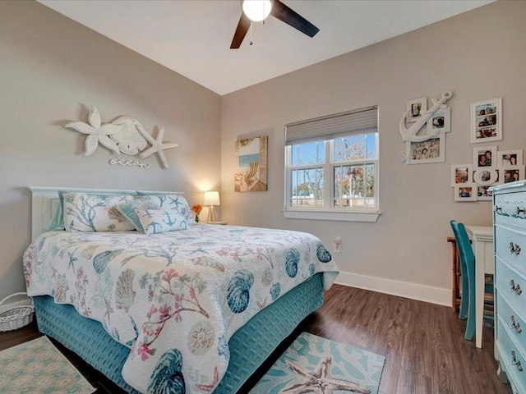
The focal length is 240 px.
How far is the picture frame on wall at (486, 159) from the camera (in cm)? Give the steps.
Opposite edges: (473, 158), (496, 158)
True size ≈ 21.0 cm
Size in pixels = 496 − 473 = 23 px
Depth = focal length × true size / size in pixels = 240 × 21.0 / 23 = 219.1 cm
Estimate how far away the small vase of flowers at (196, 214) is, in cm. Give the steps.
Opposite edges: (200, 204), (195, 221)
True size ≈ 25.0 cm
Size in pixels = √((200 − 195)² + (221 − 204)²) = 18 px
Depth = focal length × true size / size in pixels = 240 × 25.0 / 18 = 333.3 cm
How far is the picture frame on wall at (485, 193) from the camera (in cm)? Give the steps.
Opposite edges: (476, 194), (491, 194)
True size ≈ 13.5 cm
Size in pixels = 491 − 476 = 15 px
Depth = focal length × true size / size in pixels = 240 × 13.5 / 15 = 216.0 cm
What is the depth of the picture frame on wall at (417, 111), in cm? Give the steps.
Opposite edges: (413, 99), (413, 122)
True size ≈ 23.9 cm
Size in pixels = 122 − 99 = 23 px
Depth = focal length × true size / size in pixels = 240 × 23.9 / 23 = 249.4 cm
